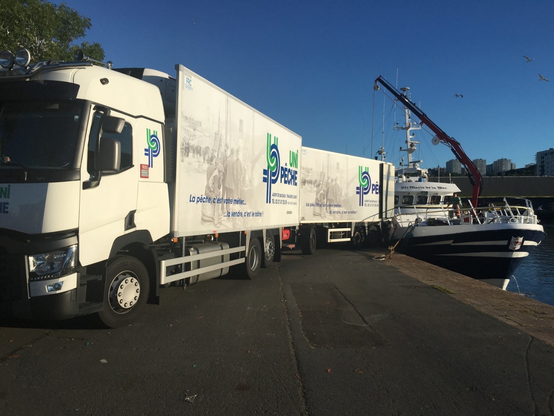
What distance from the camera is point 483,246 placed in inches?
570

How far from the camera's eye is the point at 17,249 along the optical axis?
4.45 meters

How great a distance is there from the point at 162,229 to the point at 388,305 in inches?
167

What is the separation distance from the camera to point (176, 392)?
390 cm

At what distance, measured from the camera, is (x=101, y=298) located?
5.14 metres

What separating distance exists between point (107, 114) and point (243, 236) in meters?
4.65

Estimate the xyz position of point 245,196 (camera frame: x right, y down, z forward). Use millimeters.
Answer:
(-671, -242, 9078)

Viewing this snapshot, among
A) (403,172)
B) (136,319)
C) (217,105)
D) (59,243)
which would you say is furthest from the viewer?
(403,172)

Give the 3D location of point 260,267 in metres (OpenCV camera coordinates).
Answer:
(-0.44, 1.59, 11.30)

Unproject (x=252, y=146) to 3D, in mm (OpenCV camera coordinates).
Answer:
(-549, -1345, 9281)

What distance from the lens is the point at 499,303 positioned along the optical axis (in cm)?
838

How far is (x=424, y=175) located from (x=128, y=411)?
21.8 meters

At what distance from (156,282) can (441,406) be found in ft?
13.4

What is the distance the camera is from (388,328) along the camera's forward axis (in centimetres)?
618

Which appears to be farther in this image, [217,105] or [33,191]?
[217,105]

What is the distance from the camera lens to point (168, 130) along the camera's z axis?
21.7 feet

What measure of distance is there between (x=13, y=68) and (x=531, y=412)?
21.9 ft

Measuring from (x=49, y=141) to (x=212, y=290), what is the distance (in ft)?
15.5

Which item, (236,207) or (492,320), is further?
(236,207)

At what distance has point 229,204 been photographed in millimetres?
8367

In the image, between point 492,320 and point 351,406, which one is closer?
point 351,406

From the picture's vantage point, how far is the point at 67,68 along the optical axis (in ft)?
16.6

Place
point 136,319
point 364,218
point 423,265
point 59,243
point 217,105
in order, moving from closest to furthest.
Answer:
1. point 59,243
2. point 136,319
3. point 217,105
4. point 423,265
5. point 364,218
